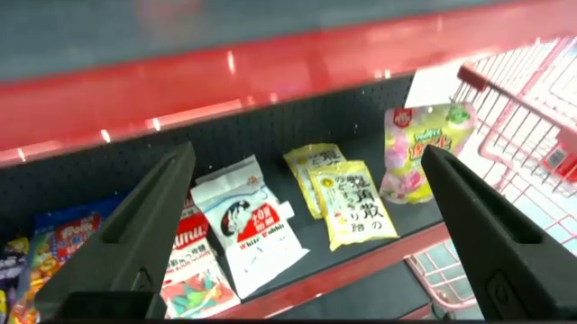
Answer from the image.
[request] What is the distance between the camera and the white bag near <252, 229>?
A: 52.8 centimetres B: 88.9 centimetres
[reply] A
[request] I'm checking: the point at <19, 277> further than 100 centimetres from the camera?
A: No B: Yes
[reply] A
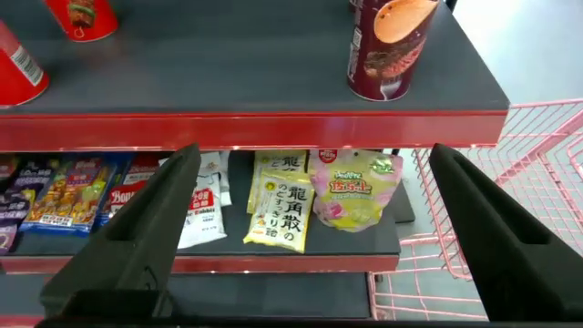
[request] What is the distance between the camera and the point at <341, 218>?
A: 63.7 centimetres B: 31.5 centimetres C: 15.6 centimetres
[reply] A
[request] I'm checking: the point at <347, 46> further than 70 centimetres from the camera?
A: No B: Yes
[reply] A
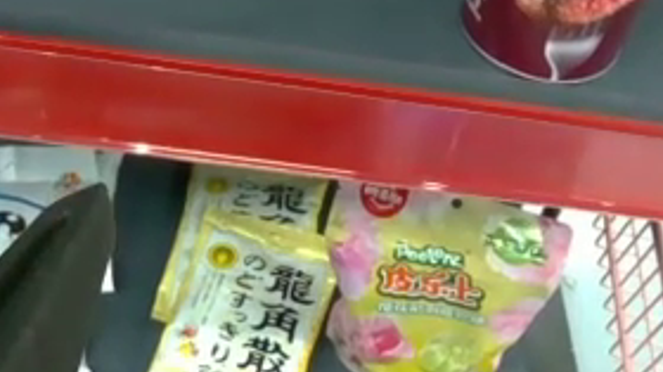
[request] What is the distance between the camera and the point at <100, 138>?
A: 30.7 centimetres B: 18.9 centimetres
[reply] A
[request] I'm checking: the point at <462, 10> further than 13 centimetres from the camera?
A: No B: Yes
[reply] B
